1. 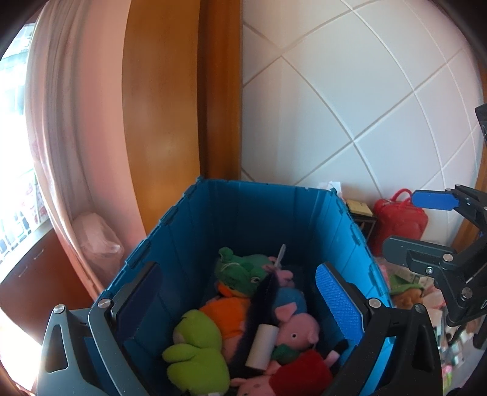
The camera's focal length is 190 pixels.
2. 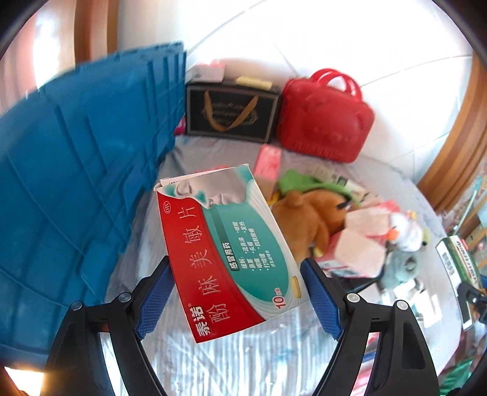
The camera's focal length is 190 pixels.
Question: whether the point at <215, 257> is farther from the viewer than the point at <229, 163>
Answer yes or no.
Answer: No.

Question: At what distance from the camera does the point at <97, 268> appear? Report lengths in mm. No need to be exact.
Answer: 156

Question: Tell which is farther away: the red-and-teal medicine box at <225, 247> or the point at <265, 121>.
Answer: point at <265, 121>

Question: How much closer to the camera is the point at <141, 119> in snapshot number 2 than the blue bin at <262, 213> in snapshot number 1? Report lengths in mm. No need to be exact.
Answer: 355

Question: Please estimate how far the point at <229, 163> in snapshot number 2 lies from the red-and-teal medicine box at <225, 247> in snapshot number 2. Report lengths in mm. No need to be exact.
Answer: 422

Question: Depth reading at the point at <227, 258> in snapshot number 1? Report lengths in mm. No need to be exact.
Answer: 445

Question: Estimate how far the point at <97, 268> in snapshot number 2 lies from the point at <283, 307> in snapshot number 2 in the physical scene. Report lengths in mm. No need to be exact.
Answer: 196

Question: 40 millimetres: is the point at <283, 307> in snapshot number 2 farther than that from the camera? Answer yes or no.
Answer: Yes.

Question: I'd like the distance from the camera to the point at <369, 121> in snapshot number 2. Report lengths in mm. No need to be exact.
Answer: 434

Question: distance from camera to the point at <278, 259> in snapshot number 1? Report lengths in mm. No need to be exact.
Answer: 508

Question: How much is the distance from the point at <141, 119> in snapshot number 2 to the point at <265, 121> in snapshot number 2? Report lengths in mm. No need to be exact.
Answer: 398

